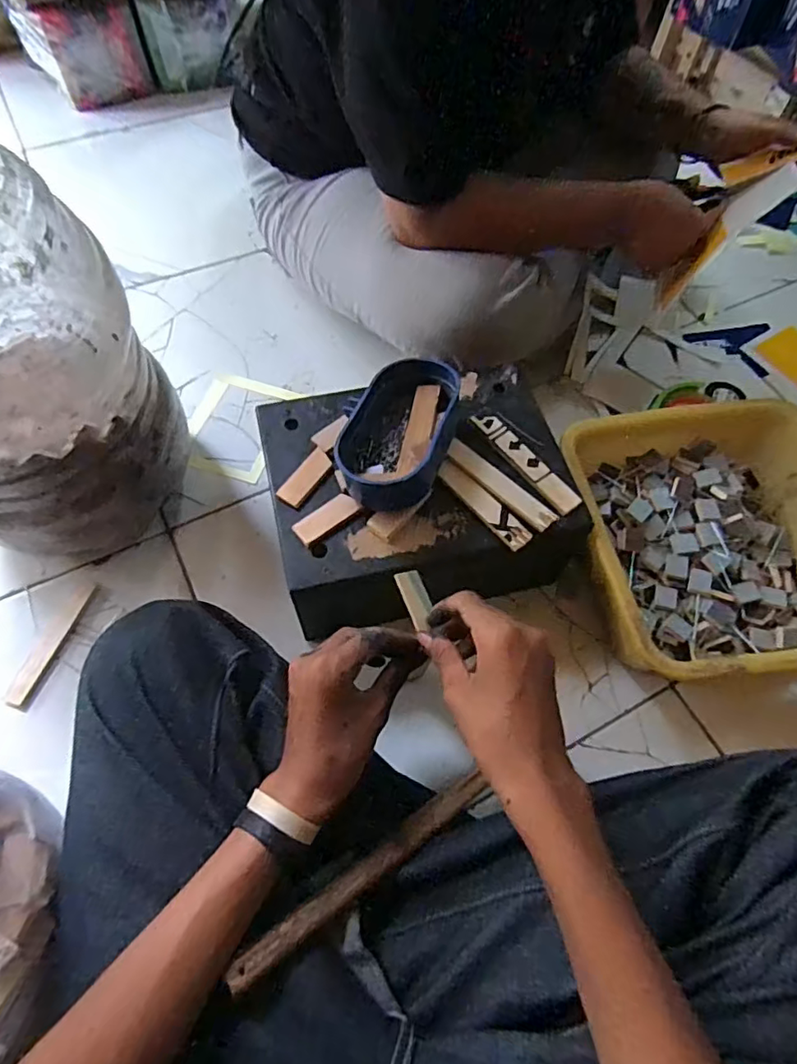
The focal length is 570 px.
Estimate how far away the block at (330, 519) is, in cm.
49.7
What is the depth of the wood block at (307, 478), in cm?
51.3
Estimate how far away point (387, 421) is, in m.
0.480
